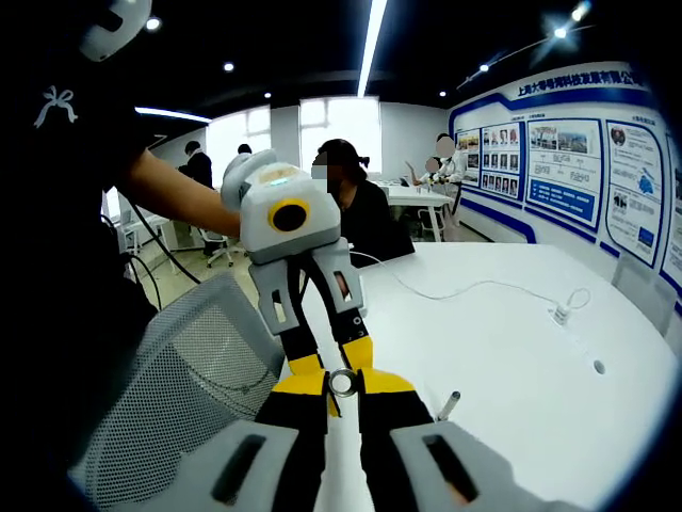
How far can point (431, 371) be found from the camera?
291 mm

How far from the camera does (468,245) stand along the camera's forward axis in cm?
77.1

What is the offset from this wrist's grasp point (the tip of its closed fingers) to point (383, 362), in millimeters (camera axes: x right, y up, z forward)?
(54, -88, 193)

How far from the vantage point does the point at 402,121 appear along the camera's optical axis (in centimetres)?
385.8

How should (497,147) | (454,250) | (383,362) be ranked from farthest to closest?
(497,147)
(454,250)
(383,362)

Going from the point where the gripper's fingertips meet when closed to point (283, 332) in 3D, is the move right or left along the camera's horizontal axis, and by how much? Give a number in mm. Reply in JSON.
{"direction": "left", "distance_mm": 49}

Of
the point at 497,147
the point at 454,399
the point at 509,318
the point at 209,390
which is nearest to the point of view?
the point at 454,399

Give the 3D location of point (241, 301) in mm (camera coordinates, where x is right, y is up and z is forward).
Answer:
(-152, -54, 302)

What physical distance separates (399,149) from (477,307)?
4471mm

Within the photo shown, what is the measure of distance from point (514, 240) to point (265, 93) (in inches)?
196.94

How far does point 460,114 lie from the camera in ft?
10.600

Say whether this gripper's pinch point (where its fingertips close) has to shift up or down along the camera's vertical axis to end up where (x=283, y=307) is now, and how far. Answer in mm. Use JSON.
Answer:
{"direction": "up", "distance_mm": 29}

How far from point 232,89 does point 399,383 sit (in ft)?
15.886

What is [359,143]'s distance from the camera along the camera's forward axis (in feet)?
13.371

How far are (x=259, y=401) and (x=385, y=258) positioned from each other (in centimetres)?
52.2

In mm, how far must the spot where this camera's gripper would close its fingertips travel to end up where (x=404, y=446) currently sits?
83

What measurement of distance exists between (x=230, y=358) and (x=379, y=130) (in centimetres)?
474.8

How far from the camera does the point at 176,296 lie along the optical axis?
1891mm

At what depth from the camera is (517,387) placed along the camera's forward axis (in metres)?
0.225

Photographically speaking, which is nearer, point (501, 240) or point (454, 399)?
point (454, 399)

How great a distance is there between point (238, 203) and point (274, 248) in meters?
0.044

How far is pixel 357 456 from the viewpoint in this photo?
0.597 feet

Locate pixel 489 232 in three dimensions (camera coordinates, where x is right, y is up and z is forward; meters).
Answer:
(2.345, 0.522, 3.085)

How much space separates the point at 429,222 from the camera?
2.337 metres

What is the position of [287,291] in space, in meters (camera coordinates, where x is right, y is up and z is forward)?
(-0.044, -0.021, 0.166)

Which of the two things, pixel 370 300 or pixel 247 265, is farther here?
pixel 247 265

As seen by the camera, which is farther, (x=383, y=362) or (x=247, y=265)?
(x=247, y=265)
